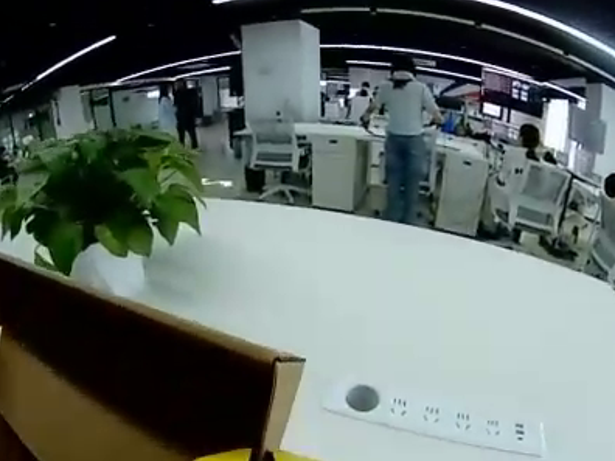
1. Say the depth of the surface at x=216, y=107. Use m.
5.45 metres
2. distance camera the surface at x=466, y=155
Use m.
2.60 metres
3. I want to know how far the surface at x=339, y=204 is from the camera. Use m.
3.11 metres
